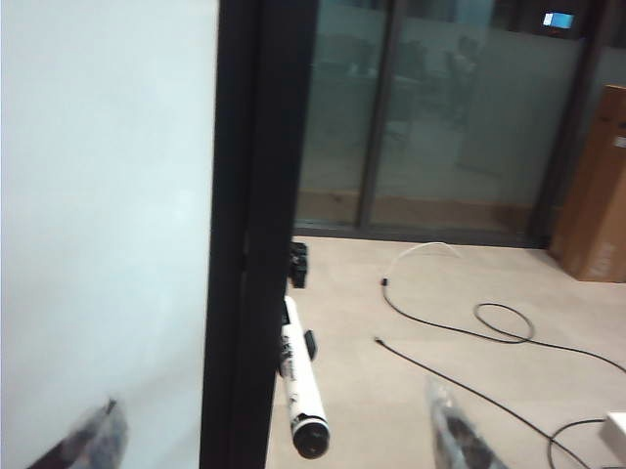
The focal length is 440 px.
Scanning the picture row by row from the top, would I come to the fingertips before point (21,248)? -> no
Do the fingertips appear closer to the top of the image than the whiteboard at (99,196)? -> no
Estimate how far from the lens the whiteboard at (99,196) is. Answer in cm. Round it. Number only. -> 19
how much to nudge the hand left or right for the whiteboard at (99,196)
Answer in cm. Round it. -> 9 left
